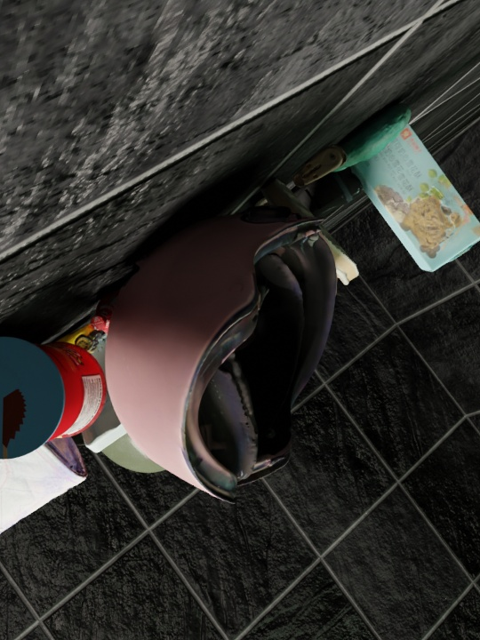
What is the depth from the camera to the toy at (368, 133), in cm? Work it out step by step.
Edge pixels: (334, 171), (411, 114)
Physical span across the view ≈ 10.2 cm
Apparent span = sqrt((411 - 334)^2 + (171 - 114)^2) = 96 px
Focal length ≈ 820 px
Distance from the camera = focal length * physical span / apparent span = 820 * 10.2 / 96 = 87.1 cm
